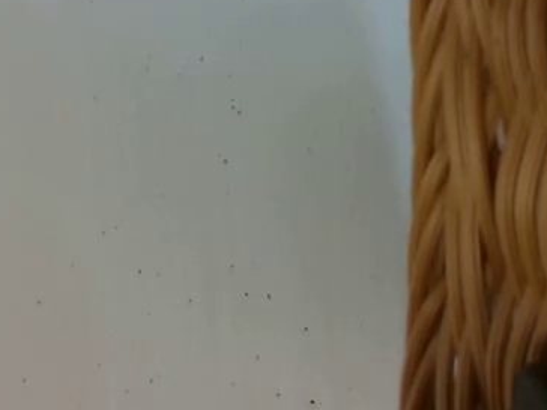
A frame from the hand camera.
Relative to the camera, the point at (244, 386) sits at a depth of 25 cm.
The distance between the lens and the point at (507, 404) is 12 cm.
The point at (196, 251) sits 25 cm from the camera.
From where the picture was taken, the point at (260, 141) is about 26 cm away.
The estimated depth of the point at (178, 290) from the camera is 24 cm.
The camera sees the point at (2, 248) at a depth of 22 cm.
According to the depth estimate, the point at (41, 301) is 23 cm from the camera.
